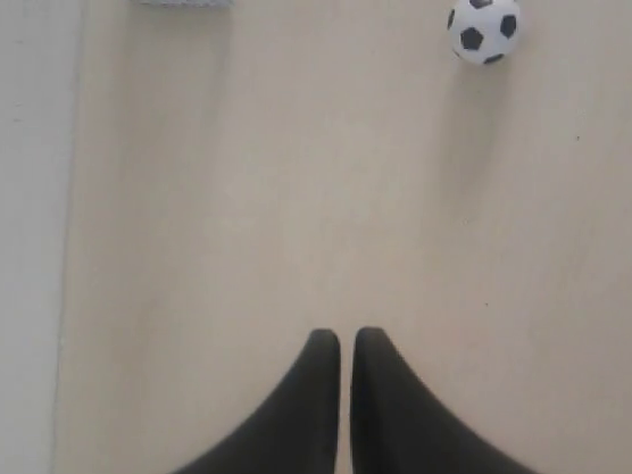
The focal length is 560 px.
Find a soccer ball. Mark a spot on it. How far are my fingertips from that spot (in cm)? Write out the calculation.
Where the fingertips would meet: at (355, 396), depth ~ 12.0 cm
Soccer ball: at (483, 30), depth ~ 25.9 cm
Forward = object depth - fingertip depth = 25.9 - 12.0 = 13.9 cm
Right of the fingertips ~ 6.1 cm
Down from the fingertips ~ -13.2 cm
Total distance = sqrt(forward**2 + right**2 + down**2) = sqrt(13.9**2 + 6.1**2 + (-13.2)**2) = 20.1 cm
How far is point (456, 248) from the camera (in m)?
0.31
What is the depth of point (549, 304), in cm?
28.6
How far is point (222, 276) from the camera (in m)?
0.39
